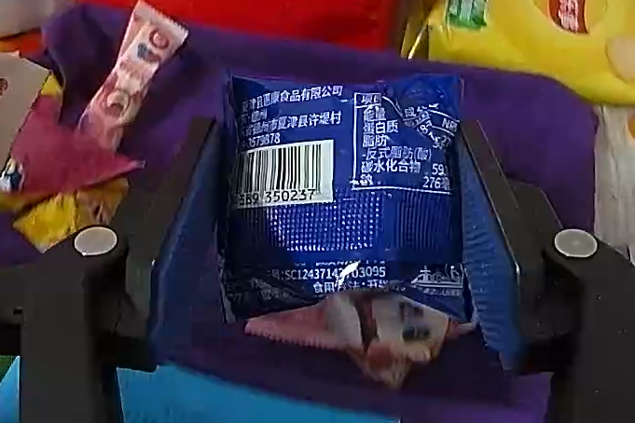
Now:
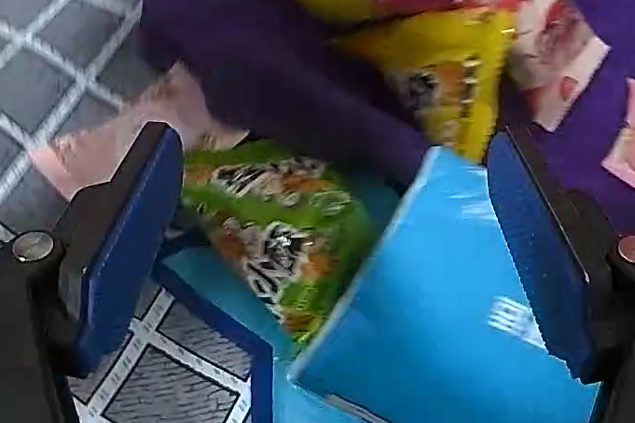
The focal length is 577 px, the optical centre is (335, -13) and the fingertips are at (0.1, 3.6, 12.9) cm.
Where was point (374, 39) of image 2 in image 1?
[25, 224]
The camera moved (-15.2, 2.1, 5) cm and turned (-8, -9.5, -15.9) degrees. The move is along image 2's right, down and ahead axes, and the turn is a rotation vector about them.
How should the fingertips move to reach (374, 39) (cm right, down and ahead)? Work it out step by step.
In image 1: (25, 224)
Lens distortion: too large to triangulate
Estimated depth ≈ 23.3 cm
Right of the camera = (x − centre x) × depth / focal length = (374 − 335) × 23.3 / 577 = 1.6 cm
Down from the camera = (y − centre y) × depth / focal length = (39 − (-13)) × 23.3 / 577 = 2.1 cm
From the fingertips = (right, down, depth) − fingertips = (1.6, 2.1, 23.3) − (0.1, 3.6, 12.9) = (1.5, -1.5, 10.4) cm
Between the fingers? no
